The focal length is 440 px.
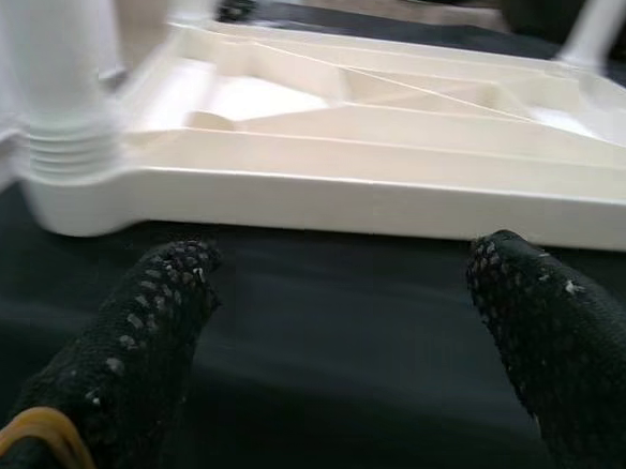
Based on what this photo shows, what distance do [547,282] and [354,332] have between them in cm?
10.6

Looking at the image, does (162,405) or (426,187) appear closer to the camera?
(162,405)

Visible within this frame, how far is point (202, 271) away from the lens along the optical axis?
89mm

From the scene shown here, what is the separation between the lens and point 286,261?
0.202 m

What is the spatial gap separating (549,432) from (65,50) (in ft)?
0.655

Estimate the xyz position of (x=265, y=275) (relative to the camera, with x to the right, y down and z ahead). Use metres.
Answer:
(-0.021, 0.018, 0.194)

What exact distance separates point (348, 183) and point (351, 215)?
0.018m

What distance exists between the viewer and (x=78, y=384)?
0.057m

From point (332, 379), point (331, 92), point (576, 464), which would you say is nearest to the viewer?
point (576, 464)

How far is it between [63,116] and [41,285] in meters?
0.072

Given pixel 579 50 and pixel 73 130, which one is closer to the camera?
pixel 73 130

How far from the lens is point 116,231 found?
0.210 meters

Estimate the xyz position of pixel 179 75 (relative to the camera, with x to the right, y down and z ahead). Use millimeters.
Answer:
(-112, -134, 358)

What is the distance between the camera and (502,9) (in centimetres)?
80.0

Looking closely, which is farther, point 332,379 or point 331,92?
point 331,92

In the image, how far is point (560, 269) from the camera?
0.078m

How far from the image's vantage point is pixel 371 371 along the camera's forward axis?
0.531 ft

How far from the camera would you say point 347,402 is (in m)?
0.153

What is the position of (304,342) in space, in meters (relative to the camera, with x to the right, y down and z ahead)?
(-0.003, 0.042, 0.169)

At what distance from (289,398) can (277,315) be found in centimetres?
3.5

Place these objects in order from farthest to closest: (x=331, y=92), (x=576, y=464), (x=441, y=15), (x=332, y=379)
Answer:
(x=441, y=15) > (x=331, y=92) > (x=332, y=379) > (x=576, y=464)

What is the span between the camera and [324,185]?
203 millimetres

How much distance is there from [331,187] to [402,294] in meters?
0.059
